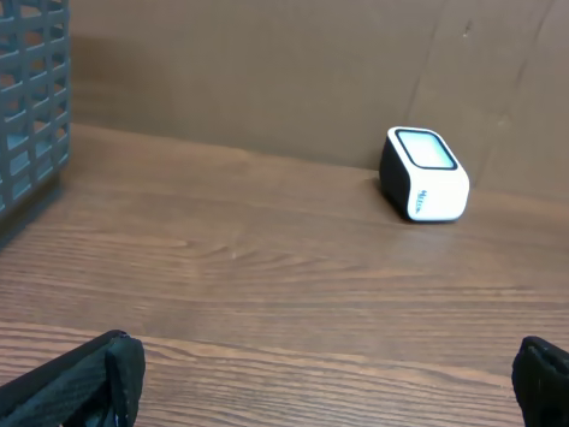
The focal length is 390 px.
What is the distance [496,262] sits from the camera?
431 mm

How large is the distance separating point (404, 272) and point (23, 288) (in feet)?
1.098

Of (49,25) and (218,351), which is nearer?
(218,351)

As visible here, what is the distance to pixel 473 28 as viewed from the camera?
50.7cm

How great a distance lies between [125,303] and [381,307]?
0.705ft

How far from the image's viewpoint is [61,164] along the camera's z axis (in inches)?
16.18

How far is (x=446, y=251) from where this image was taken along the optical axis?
438 millimetres

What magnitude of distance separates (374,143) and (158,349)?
1.453 feet

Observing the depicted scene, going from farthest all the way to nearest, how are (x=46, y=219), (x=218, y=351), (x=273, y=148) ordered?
(x=273, y=148) > (x=46, y=219) > (x=218, y=351)

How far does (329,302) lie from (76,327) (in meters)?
0.196

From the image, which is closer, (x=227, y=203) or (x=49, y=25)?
(x=49, y=25)

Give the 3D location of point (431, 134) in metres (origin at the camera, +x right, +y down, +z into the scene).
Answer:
(0.207, -0.112, 0.533)

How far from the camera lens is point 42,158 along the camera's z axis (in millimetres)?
374

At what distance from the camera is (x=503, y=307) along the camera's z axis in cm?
36.5

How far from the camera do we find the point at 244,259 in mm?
385

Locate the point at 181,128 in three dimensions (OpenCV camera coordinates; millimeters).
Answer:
(-159, -133, 628)

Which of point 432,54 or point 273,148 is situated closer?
point 432,54

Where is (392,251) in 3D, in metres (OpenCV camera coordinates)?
(0.121, 0.043, 0.425)

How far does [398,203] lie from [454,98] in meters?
0.194

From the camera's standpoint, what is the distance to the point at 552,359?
0.247ft

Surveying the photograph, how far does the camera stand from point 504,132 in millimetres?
574

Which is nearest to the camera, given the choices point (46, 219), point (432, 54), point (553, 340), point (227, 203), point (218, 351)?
point (218, 351)

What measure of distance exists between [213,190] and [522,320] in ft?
1.210
